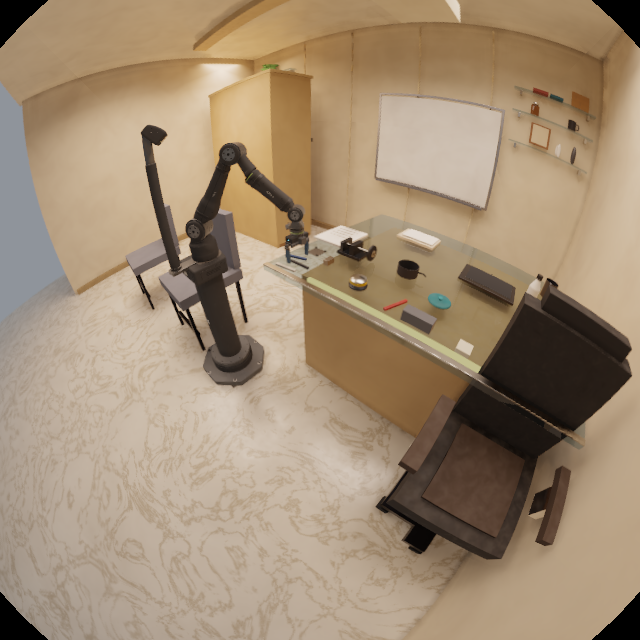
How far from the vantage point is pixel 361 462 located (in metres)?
1.25

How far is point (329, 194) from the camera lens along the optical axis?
337.2 centimetres

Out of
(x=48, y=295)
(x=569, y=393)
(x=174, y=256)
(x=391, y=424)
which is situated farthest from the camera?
(x=48, y=295)

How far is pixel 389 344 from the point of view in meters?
1.12

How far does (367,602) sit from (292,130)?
3.99 metres

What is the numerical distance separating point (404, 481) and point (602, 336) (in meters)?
0.81

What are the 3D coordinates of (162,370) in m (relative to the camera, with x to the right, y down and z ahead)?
(-1.226, 0.393, 1.680)

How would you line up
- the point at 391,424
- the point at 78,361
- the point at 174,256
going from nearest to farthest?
the point at 174,256
the point at 391,424
the point at 78,361

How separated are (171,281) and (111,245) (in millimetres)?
2327

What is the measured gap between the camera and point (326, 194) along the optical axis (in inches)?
134.10

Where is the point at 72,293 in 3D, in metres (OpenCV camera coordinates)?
(-3.806, -0.408, 2.546)

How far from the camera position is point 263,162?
2522mm

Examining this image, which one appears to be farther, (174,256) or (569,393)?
(174,256)

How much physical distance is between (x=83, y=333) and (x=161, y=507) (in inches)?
86.32

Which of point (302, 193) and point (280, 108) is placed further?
point (302, 193)

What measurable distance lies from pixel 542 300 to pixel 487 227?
218.4 cm

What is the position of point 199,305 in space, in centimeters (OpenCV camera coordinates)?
(-118.0, -14.2, 228.3)

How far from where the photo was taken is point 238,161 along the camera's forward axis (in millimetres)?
879

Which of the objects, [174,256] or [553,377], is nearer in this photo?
[553,377]

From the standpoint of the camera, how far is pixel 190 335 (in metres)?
1.97

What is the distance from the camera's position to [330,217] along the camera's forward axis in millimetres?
3595

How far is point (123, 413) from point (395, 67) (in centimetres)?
415.7

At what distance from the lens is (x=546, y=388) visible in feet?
1.89
